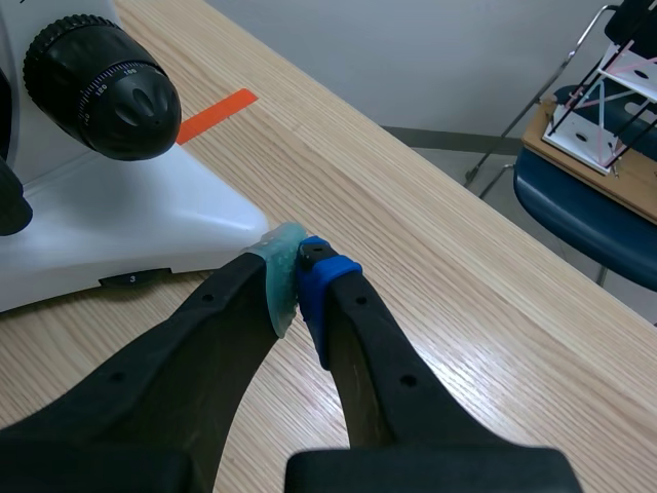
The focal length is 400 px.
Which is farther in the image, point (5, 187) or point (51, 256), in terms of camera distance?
point (51, 256)

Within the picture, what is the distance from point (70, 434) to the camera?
53 millimetres

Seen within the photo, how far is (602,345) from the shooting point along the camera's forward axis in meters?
0.32

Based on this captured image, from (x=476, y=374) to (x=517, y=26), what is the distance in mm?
1042

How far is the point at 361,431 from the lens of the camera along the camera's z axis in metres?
0.07

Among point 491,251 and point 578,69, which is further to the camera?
point 578,69

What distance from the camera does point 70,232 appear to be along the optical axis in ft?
0.75

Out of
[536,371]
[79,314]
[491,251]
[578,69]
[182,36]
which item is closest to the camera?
[79,314]

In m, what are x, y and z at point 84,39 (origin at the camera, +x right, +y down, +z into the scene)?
(-0.109, -0.089, 0.172)

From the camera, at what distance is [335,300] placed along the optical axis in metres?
0.09

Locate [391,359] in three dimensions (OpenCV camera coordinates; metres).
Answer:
(0.010, 0.021, 0.072)

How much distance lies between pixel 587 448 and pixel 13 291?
38.4cm

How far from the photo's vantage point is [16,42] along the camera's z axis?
0.17 m

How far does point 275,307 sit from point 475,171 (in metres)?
1.46

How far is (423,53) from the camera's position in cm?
108.6

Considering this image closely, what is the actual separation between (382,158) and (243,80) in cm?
16.3

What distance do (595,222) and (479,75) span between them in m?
0.56

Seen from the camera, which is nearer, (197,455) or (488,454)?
(488,454)

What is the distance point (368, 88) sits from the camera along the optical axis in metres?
1.16

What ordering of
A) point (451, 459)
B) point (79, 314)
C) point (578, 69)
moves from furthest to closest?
point (578, 69)
point (79, 314)
point (451, 459)

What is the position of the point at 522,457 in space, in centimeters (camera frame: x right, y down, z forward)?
(2.1, 2.4, 4.4)

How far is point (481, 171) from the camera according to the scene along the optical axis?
1463mm

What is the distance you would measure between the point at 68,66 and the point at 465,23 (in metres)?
1.08
